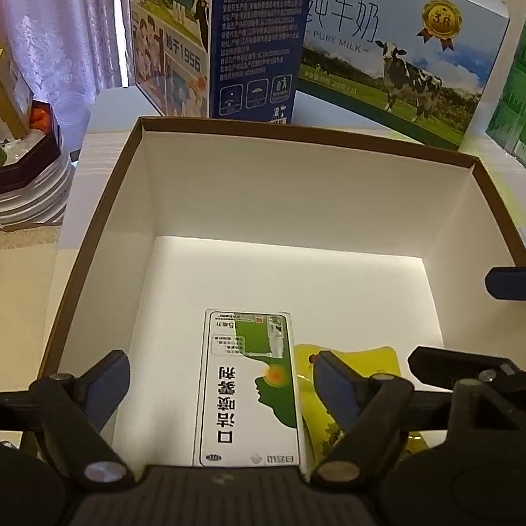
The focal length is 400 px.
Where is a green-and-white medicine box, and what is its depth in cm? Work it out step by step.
Position in the image: (249, 387)
Edges: (199, 387), (294, 390)
Size in pixels = sqrt((294 - 199)^2 + (390 - 387)^2) = 95 px
Physical size ≈ 5.1 cm
Distance = focal length * physical size / size in pixels = 400 * 5.1 / 95 = 21.5 cm
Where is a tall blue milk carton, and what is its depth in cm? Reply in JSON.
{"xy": [228, 13], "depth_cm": 25.1}
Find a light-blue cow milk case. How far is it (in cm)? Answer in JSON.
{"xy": [403, 66], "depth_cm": 38.4}
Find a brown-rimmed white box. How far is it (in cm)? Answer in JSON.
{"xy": [302, 136], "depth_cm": 24.3}
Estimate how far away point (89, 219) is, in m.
0.33
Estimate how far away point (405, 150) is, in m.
0.24
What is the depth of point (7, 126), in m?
0.77
